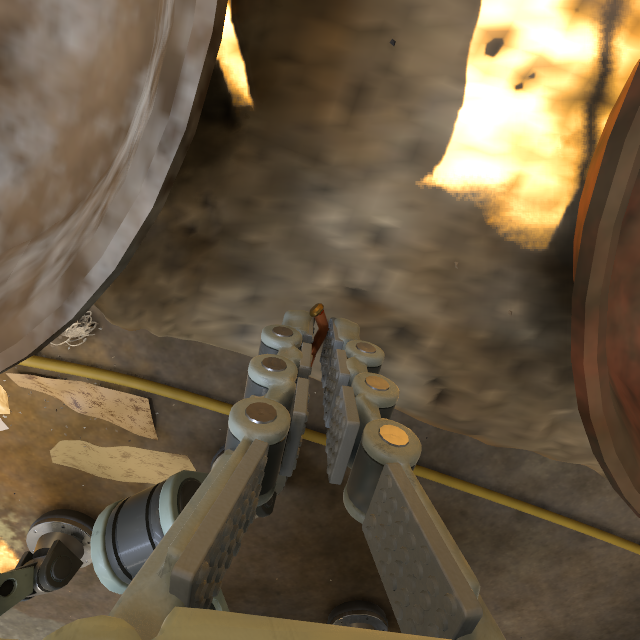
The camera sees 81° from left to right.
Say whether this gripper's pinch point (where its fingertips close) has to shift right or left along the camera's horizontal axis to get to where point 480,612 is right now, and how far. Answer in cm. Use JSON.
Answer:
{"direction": "right", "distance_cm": 2.6}

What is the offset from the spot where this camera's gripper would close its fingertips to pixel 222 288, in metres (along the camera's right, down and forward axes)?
(-0.054, -0.032, 0.060)

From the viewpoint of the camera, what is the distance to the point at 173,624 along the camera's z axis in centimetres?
4.0

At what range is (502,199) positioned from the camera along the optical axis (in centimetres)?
19.5

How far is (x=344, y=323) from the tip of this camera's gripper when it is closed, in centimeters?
1.8

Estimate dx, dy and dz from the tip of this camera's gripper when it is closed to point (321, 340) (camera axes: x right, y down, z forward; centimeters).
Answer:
(0.2, -0.6, 1.2)

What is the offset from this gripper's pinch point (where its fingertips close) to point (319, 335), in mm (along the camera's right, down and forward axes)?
(1, -8, 11)

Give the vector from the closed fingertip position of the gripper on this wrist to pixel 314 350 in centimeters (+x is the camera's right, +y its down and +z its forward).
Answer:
(-0.2, -0.1, 1.5)

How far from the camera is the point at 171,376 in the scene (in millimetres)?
415

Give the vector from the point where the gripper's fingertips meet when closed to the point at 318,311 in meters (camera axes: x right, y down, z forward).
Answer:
(0.000, -0.018, 0.003)

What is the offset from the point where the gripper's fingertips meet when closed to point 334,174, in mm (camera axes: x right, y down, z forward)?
(8, -90, 42)

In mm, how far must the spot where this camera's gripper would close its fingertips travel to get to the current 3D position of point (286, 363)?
36

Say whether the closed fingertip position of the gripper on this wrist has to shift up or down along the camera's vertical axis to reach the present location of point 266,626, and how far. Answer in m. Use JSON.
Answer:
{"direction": "down", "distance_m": 0.020}

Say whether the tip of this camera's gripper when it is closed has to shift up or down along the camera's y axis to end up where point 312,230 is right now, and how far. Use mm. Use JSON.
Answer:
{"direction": "up", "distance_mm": 63}

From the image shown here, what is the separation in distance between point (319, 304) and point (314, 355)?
25 mm

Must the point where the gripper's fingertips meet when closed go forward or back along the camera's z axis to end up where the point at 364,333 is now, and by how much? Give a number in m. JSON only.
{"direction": "forward", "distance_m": 0.074}

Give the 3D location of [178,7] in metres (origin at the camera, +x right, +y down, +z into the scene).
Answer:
(-0.035, -0.077, 0.091)

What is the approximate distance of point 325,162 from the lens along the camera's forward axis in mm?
189
